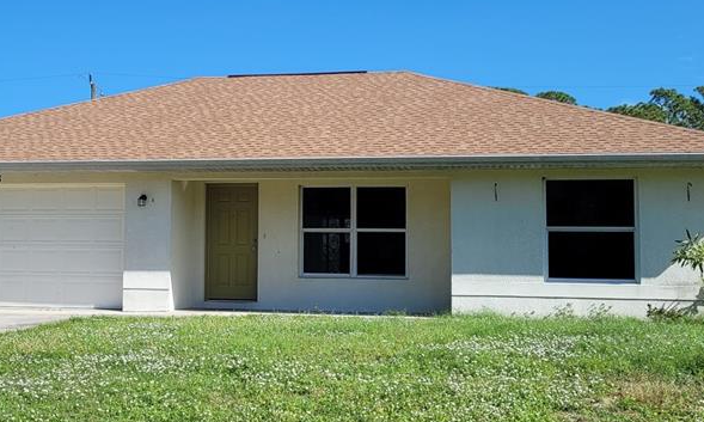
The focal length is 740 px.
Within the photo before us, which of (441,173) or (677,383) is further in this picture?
(441,173)

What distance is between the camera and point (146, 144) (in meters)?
12.6

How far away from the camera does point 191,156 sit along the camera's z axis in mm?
11822

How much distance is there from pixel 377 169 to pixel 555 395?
21.2 ft

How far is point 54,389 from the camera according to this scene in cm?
570

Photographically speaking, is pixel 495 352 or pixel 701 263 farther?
pixel 701 263

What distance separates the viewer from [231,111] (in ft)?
47.5

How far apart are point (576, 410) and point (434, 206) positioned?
754 cm

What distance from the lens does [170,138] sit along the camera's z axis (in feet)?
42.4

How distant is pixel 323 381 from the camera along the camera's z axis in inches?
234

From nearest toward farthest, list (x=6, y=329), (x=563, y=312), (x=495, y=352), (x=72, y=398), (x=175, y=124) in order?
(x=72, y=398) < (x=495, y=352) < (x=6, y=329) < (x=563, y=312) < (x=175, y=124)

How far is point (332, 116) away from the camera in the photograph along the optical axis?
45.3ft

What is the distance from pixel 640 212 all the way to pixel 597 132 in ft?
4.81

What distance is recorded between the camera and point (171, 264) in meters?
12.1

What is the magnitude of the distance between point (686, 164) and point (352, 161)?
193 inches

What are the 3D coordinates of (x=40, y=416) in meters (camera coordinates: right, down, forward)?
(-2.18, 1.44, 5.04)

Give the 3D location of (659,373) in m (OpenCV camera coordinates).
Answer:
(2.50, 1.33, 6.25)

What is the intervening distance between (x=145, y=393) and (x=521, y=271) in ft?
24.4

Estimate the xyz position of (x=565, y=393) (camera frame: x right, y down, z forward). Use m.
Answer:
(1.59, 1.37, 5.67)

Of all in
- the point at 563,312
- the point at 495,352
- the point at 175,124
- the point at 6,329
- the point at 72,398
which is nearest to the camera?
the point at 72,398

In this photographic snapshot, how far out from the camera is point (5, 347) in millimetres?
7501

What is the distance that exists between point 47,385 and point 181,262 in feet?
22.3
